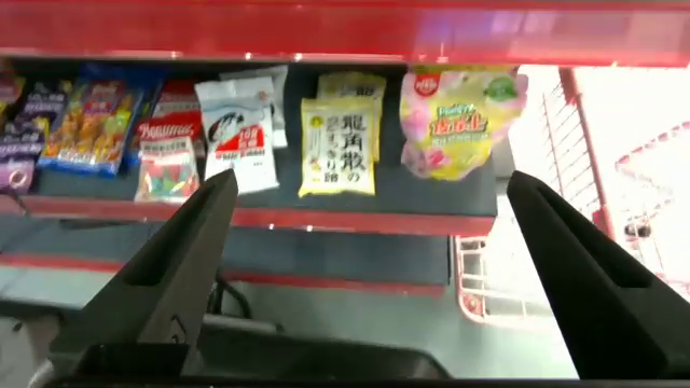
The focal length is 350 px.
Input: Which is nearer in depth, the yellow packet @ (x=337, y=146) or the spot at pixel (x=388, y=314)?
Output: The yellow packet @ (x=337, y=146), by the look of it.
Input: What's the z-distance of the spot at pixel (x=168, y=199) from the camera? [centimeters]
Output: Looks like 63 cm.
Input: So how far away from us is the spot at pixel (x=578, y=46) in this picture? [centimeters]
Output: It's roughly 23 cm from the lens.
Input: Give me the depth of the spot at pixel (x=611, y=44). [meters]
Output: The spot at pixel (x=611, y=44) sits about 0.23 m away.
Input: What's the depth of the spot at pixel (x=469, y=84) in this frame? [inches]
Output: 19 in, roughly.
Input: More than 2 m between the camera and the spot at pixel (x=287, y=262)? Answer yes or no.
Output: no
